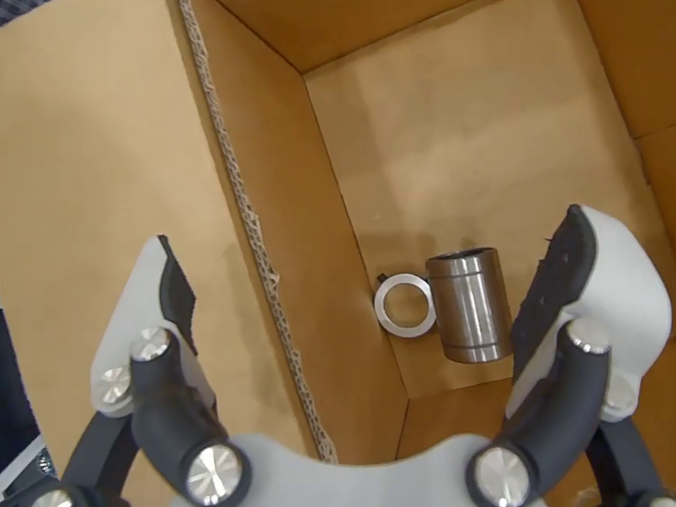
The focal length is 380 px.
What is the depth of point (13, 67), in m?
0.176
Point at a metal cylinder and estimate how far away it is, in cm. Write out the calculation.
Location: (470, 308)
Opposite edges: (460, 251), (482, 362)
Apparent size = √((482 - 460)² + (362 - 251)²) = 113 px
Physical size ≈ 7.3 cm
Depth = focal length · physical size / apparent size = 380 · 7.3 / 113 = 24.5 cm
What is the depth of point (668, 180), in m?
0.232
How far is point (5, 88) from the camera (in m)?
0.176
